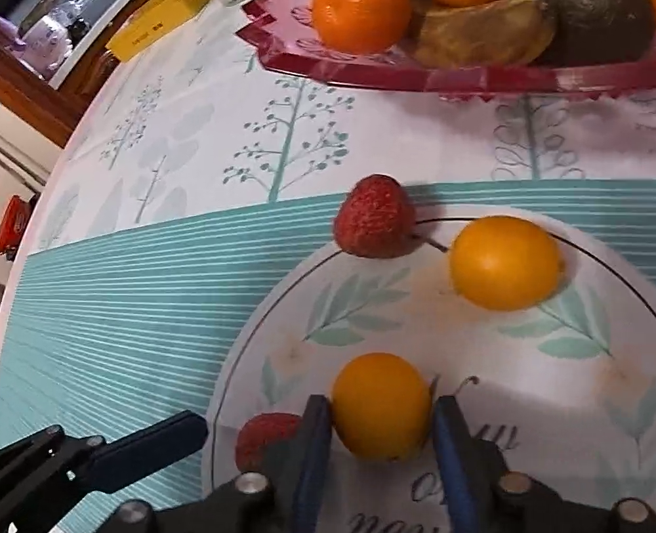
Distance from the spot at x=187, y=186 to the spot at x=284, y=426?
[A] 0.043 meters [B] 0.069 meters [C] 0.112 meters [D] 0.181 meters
[D]
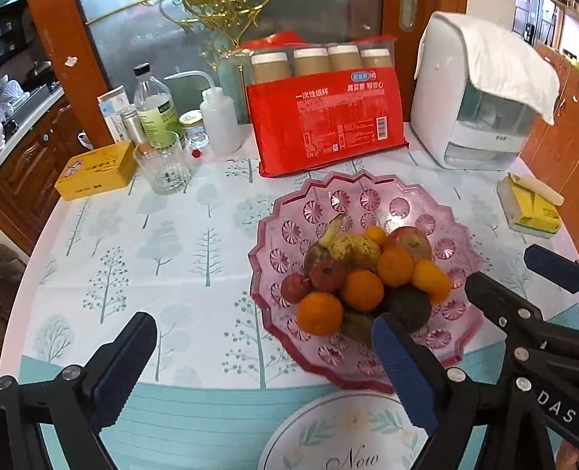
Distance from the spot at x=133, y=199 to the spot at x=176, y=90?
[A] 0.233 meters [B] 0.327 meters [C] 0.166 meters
[A]
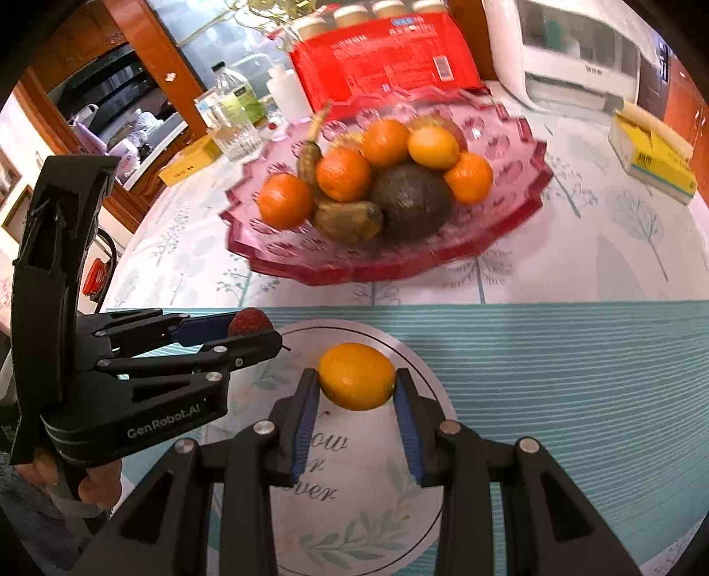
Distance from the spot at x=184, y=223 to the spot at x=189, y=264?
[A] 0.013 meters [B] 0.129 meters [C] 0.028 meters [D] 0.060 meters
[B]
